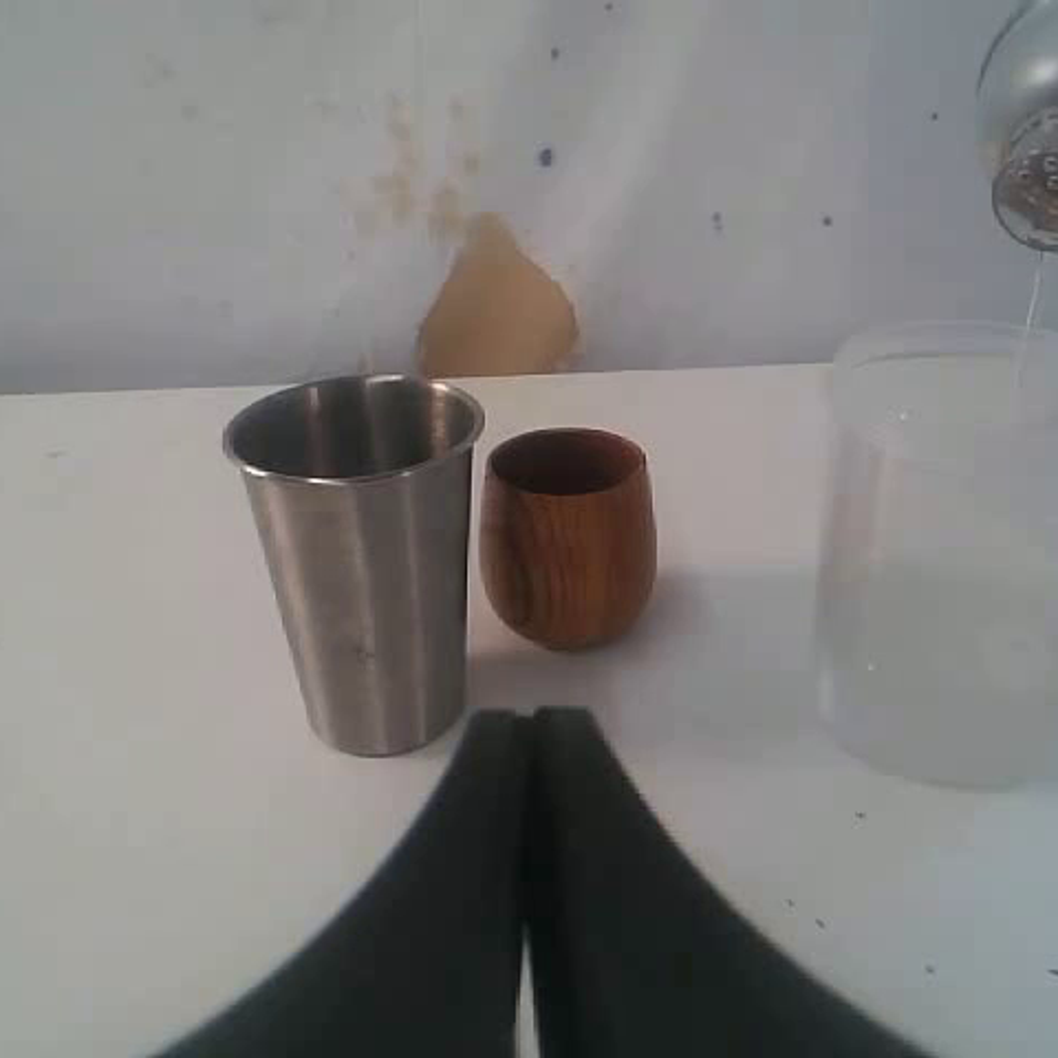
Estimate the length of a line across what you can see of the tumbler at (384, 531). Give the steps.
True size ≈ 14.0 cm
Endpoints: (337, 377), (446, 728)
Size in the image = √((446 - 337)² + (728 - 377)²) = 368 px
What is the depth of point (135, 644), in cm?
47.6
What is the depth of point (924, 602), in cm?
35.1
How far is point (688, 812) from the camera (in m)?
0.377
